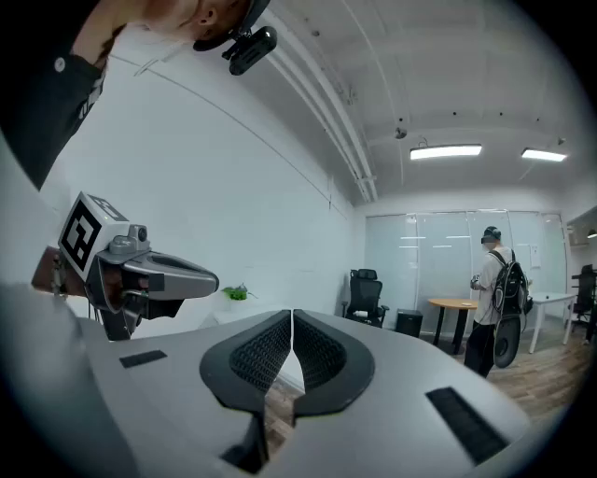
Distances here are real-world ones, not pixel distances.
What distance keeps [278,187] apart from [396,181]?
2.83 metres

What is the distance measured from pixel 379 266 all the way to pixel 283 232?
2247 mm

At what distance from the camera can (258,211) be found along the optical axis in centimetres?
108.1

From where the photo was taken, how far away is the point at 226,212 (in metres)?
0.87

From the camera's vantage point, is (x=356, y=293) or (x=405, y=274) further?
(x=405, y=274)

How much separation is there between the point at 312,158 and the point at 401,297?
2.80m

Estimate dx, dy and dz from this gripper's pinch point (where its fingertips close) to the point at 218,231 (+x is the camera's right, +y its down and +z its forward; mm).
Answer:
(-485, -106, 727)

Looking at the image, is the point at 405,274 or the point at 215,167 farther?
the point at 405,274

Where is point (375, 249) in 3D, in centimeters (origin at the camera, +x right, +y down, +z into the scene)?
(161.1, 19.0, 266.4)

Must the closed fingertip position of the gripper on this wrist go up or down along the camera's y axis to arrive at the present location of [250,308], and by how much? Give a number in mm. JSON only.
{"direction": "down", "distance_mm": 450}

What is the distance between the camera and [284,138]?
1.30 meters

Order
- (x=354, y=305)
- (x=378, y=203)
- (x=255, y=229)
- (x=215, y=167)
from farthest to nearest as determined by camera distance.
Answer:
1. (x=378, y=203)
2. (x=354, y=305)
3. (x=255, y=229)
4. (x=215, y=167)

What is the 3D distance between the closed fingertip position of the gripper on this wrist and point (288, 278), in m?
1.27

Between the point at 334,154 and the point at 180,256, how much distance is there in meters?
2.75

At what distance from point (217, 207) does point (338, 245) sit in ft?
6.28

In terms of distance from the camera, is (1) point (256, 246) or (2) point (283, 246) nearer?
(1) point (256, 246)

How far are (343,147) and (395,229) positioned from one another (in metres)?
1.91

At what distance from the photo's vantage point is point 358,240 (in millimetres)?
2879

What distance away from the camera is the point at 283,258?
1.28m

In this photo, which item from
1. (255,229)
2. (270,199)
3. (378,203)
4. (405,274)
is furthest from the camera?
(378,203)

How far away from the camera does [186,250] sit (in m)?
0.68

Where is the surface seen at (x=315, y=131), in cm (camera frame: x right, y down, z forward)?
(29.8, -167.0, 184.4)

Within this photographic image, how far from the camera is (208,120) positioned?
2.330 feet

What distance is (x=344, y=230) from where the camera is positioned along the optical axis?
2538mm

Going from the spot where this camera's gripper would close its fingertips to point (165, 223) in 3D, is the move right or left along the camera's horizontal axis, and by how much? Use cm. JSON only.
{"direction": "left", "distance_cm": 68.2}

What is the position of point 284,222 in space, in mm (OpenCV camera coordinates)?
(-106, -165, 1312)

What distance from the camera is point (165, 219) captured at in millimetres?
589
